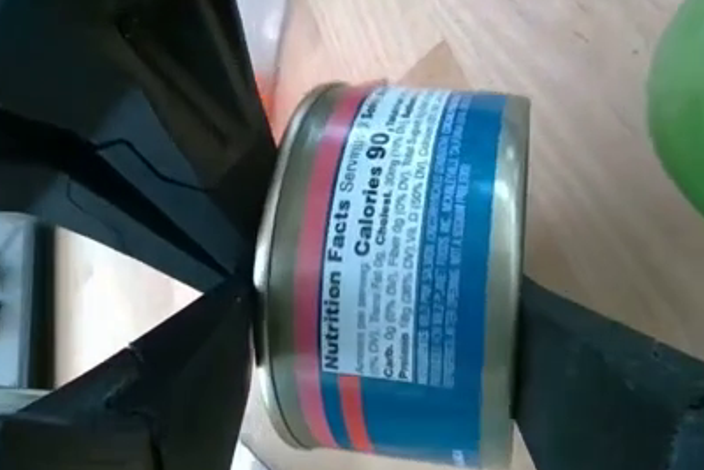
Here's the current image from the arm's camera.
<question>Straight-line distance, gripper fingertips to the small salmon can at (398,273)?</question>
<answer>I estimate 0.8 inches.</answer>
